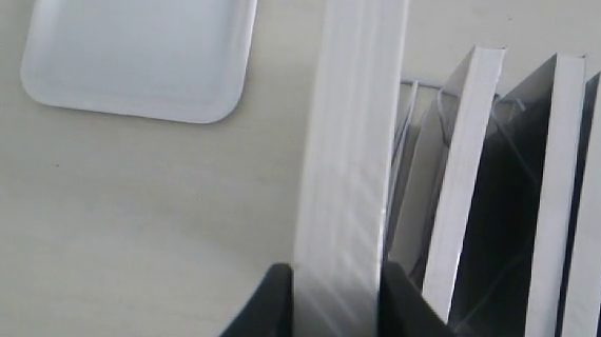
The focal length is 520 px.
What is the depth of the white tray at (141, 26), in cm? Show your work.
Real size ~ 19.8 cm
Opposite edges: (35, 4), (251, 30)
Apparent size = sqrt((251 - 35)**2 + (30 - 4)**2) = 218 px
Depth = focal length * real size / apparent size = 520 * 19.8 / 218 = 47.2 cm
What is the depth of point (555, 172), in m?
0.193
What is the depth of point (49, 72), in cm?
45.8
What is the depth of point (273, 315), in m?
0.086
